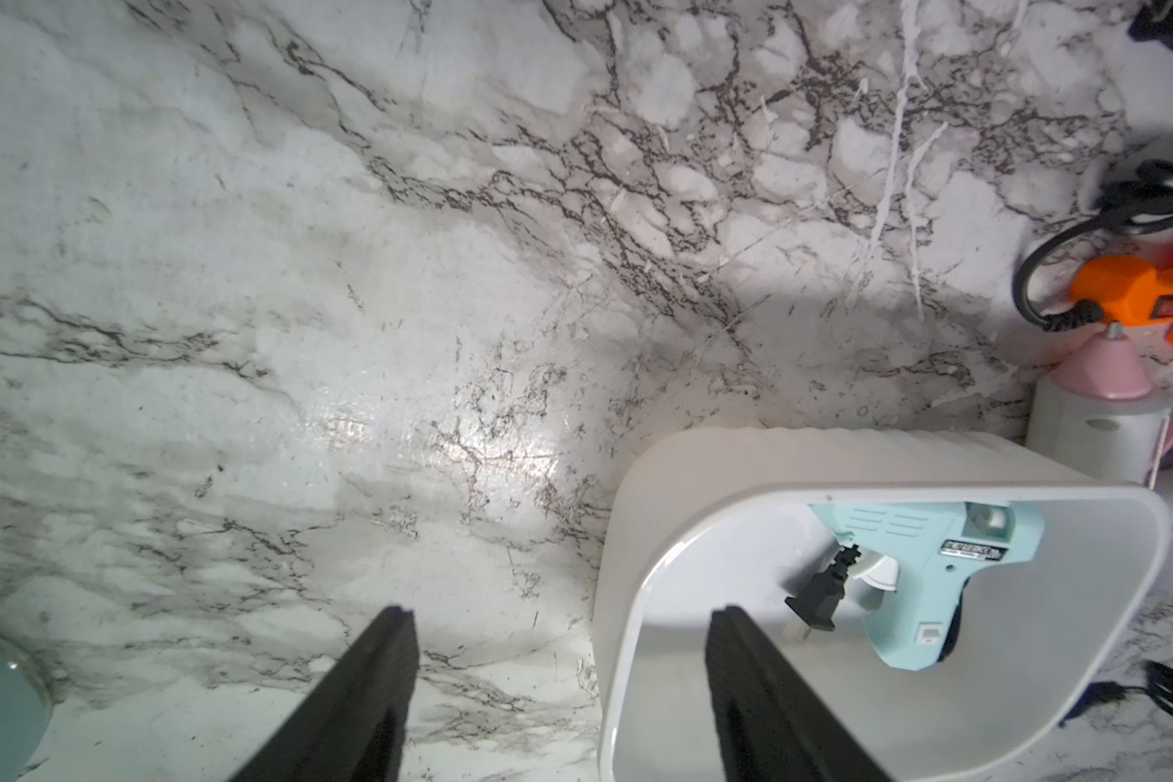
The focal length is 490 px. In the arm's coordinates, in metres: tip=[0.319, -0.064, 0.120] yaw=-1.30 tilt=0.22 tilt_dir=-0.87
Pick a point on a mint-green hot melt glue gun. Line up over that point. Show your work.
Mint-green hot melt glue gun: pixel (944, 540)
Where the gripper would land: (499, 380)
Offset right in the picture ≈ 0.191 m
Offset up in the picture ≈ -0.072 m
Picture right, in the arm's axes = (cos(yaw), sin(yaw)) = (cos(-1.30), sin(-1.30)) = (0.267, -0.964)
Picture up, in the arm's axes = (-sin(yaw), cos(yaw)) = (0.964, 0.267)
Move = offset right · picture right + offset up · picture up = 0.191 · (0.267, -0.964) + (-0.072) · (0.964, 0.267) = (-0.018, -0.203) m
Target = tip + move = (0.319, -0.064) + (-0.018, -0.203) = (0.301, -0.267) m
Distance to move = √((-0.018)² + (-0.203)²) = 0.204 m
Lined up already (within 0.02 m)? 0.204 ≥ 0.02, so no
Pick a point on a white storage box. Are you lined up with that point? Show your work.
White storage box: pixel (929, 725)
Where the gripper would land: (499, 380)
Offset right in the picture ≈ 0.220 m
Offset up in the picture ≈ -0.193 m
Picture right, in the arm's axes = (cos(yaw), sin(yaw)) = (cos(-1.30), sin(-1.30)) = (0.267, -0.964)
Picture up, in the arm's axes = (-sin(yaw), cos(yaw)) = (0.964, 0.267)
Move = offset right · picture right + offset up · picture up = 0.220 · (0.267, -0.964) + (-0.193) · (0.964, 0.267) = (-0.127, -0.264) m
Target = tip + move = (0.319, -0.064) + (-0.127, -0.264) = (0.192, -0.328) m
Distance to move = √((-0.127)² + (-0.264)²) = 0.293 m
Lined up (within 0.02 m)? 0.293 ≥ 0.02, so no
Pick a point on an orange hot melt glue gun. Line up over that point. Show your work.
Orange hot melt glue gun: pixel (1119, 281)
Where the gripper would land: (499, 380)
Offset right in the picture ≈ 0.269 m
Offset up in the picture ≈ 0.030 m
Picture right, in the arm's axes = (cos(yaw), sin(yaw)) = (cos(-1.30), sin(-1.30)) = (0.267, -0.964)
Picture up, in the arm's axes = (-sin(yaw), cos(yaw)) = (0.964, 0.267)
Move = offset right · picture right + offset up · picture up = 0.269 · (0.267, -0.964) + 0.030 · (0.964, 0.267) = (0.101, -0.251) m
Target = tip + move = (0.319, -0.064) + (0.101, -0.251) = (0.420, -0.315) m
Distance to move = √(0.101² + (-0.251)²) = 0.271 m
Lined up already (within 0.02 m)? 0.271 ≥ 0.02, so no
